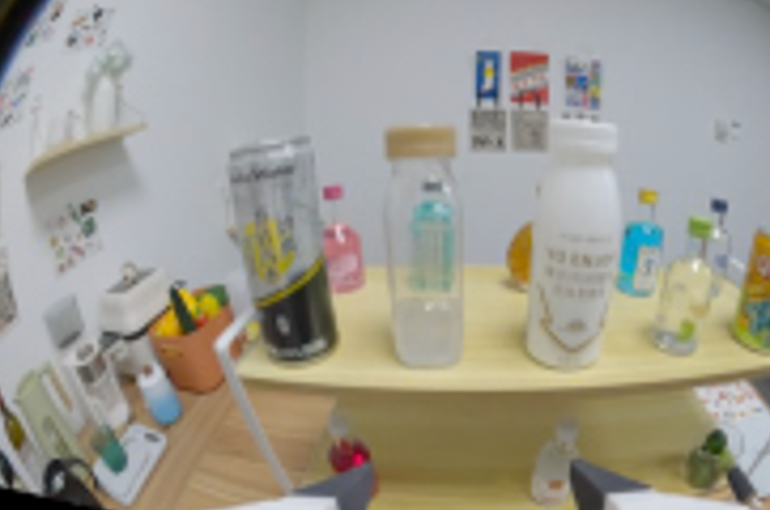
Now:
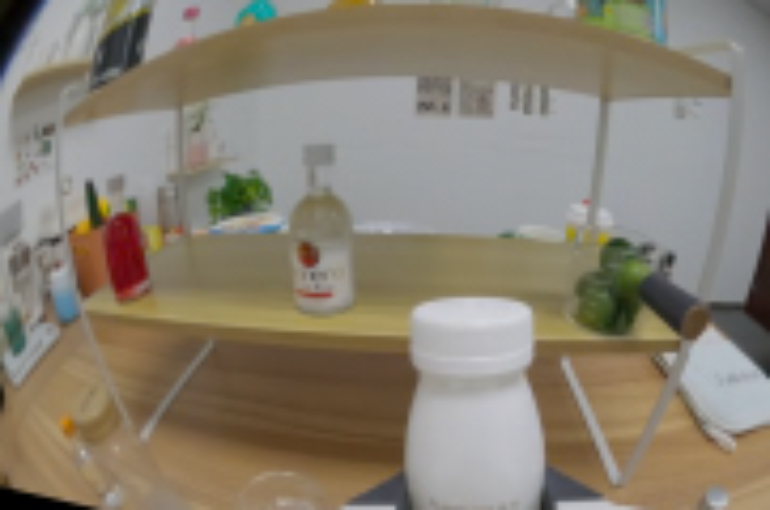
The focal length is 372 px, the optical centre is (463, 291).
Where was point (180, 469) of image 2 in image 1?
out of view
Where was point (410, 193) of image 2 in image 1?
[468, 227]
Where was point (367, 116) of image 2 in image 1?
hidden
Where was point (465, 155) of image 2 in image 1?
[521, 188]
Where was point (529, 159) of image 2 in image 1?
hidden
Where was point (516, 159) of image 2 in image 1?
hidden
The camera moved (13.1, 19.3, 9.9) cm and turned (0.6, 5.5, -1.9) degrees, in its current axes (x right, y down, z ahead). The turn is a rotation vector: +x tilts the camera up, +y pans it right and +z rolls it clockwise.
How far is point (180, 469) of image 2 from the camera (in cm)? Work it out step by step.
Same point in image 1: out of view, so can't triangulate
Depth by eye ≈ 23.8 cm
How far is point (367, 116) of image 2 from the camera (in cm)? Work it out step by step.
Same point in image 1: hidden, so can't triangulate
Depth by eye ≈ 177.3 cm
